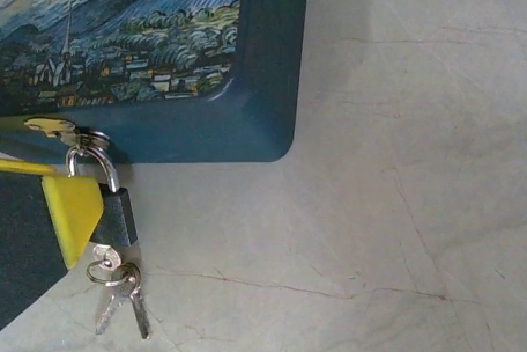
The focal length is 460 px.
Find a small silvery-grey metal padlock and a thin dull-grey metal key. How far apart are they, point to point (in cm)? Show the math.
Small silvery-grey metal padlock: at (119, 218), depth ≈ 21.8 cm
Thin dull-grey metal key: at (138, 313), depth ≈ 22.7 cm
Offset in the image plane ≈ 4.8 cm
Depth offset = 22.7 - 21.8 = 0.9 cm
Straight-line distance = √(offset in the image plane² + depth offset²) = √(4.8² + 0.9²) = 4.9 cm
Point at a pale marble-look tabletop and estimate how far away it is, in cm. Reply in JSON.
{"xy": [420, 174], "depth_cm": 19.4}
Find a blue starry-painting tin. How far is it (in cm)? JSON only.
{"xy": [131, 12], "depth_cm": 16.4}
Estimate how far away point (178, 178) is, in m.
0.233
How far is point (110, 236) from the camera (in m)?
0.223
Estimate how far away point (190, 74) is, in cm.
15.1
